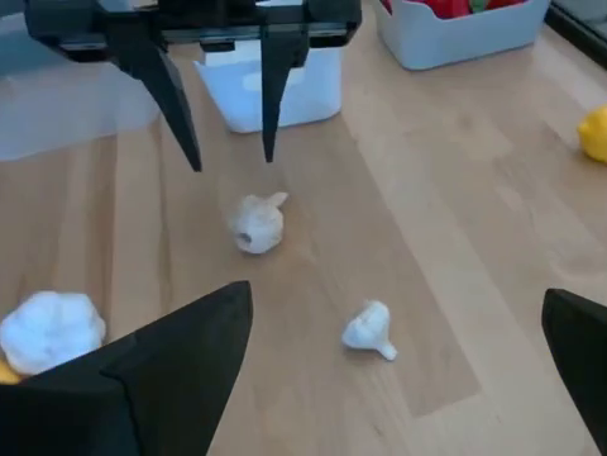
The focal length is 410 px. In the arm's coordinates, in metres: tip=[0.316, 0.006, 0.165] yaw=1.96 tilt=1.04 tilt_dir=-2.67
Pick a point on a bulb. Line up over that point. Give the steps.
Bulb: at (258, 222)
Spot straight below the gripper: (417, 441)
Offset right in the picture ≈ -0.107 m
Offset up in the picture ≈ 0.142 m
Picture right, in the arm's axes = (cos(yaw), sin(yaw)) = (cos(1.96), sin(1.96)) = (-0.379, 0.925)
Picture up, in the arm's axes = (-sin(yaw), cos(yaw)) = (-0.925, -0.379)
Move = offset right × picture right + offset up × picture up = -0.107 × (-0.379, 0.925) + 0.142 × (-0.925, -0.379) = (-0.091, -0.153) m
Target = tip + move = (0.316, 0.006) + (-0.091, -0.153) = (0.225, -0.147) m
Distance to move = √((-0.091)² + (-0.153)²) = 0.178 m
Lined up before moving (within 0.02 m)? 0.178 ≥ 0.02, so no
